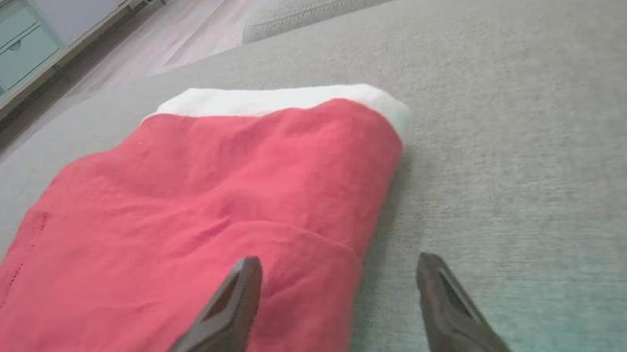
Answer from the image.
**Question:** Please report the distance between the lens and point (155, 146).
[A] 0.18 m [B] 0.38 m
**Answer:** A

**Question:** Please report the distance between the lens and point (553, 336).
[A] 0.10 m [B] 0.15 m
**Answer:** A

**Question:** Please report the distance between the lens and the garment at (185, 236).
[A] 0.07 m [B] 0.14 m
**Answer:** B

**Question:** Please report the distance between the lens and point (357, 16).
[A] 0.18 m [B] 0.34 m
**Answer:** B

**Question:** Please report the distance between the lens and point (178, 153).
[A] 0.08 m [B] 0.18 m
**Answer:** B

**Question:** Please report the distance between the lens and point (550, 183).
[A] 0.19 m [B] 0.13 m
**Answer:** B

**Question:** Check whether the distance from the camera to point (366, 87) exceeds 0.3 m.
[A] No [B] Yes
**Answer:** A

